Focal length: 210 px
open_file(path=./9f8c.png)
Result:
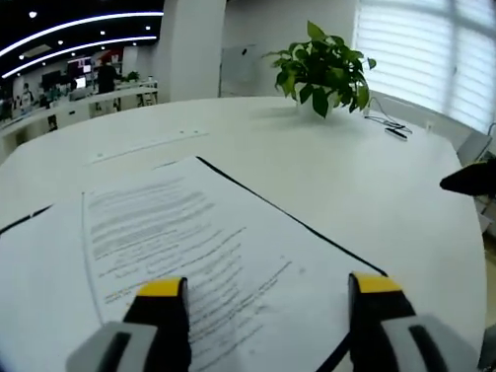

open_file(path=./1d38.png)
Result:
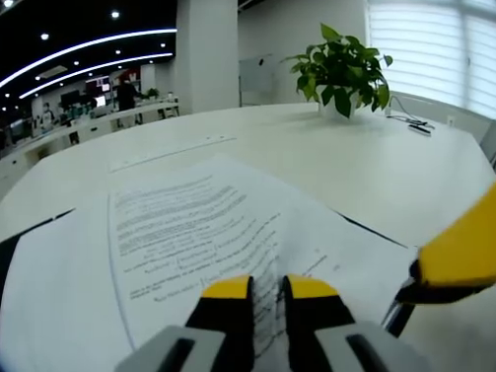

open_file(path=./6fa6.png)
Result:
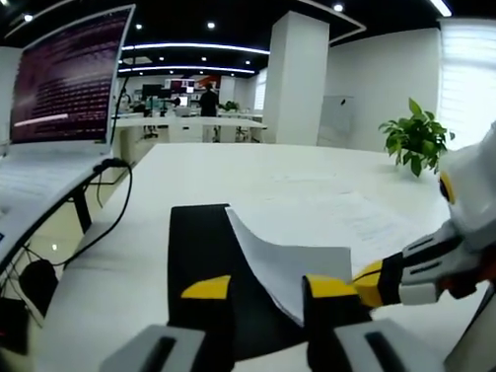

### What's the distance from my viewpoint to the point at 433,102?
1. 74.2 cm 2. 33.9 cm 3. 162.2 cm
3

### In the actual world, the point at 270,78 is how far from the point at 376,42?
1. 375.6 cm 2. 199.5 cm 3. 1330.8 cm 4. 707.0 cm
2

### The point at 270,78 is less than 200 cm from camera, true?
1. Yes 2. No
2

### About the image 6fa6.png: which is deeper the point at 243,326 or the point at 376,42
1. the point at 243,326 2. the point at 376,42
2

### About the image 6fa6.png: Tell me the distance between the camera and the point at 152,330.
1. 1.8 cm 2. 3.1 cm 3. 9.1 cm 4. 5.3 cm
4

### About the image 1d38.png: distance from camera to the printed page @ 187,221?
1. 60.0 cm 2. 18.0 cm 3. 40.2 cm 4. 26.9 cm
2

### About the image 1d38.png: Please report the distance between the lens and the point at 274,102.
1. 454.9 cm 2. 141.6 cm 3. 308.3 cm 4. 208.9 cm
3

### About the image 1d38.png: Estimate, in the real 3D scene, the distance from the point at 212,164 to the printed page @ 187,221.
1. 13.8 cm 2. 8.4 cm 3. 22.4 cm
1

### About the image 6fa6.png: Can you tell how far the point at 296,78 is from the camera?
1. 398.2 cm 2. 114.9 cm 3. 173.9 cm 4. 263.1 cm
4

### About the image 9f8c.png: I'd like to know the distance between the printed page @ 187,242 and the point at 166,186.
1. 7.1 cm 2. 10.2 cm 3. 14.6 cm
2

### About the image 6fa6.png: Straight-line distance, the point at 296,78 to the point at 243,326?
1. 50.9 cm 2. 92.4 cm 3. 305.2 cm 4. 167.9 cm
3

